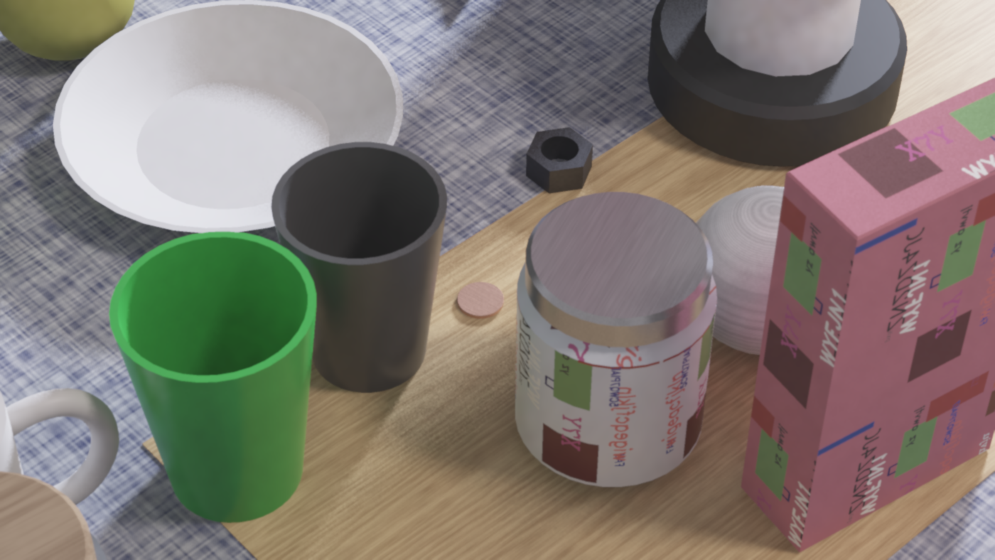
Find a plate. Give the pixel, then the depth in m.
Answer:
[219, 110], 0.921 m

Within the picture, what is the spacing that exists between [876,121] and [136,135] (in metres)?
0.326

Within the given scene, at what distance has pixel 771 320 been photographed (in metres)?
0.706

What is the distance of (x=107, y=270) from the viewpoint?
0.858 metres

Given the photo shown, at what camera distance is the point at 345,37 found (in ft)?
3.049

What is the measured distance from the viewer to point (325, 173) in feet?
2.593

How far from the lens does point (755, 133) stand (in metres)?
0.884

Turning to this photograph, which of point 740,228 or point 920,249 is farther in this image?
point 740,228

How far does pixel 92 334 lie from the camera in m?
0.833

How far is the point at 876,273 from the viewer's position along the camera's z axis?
65.8 cm

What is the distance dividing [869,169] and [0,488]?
0.961ft

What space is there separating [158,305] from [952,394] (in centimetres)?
28.9

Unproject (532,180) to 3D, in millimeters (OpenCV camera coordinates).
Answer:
(15, -43, 894)

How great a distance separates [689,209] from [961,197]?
0.770 feet

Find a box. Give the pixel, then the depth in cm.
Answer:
(878, 322), 68.0 cm

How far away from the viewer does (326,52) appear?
3.054 ft

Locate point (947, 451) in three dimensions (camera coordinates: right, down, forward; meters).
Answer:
(0.169, 0.064, 0.772)

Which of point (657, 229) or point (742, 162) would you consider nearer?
point (657, 229)

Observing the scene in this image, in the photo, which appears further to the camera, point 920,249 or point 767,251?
point 767,251
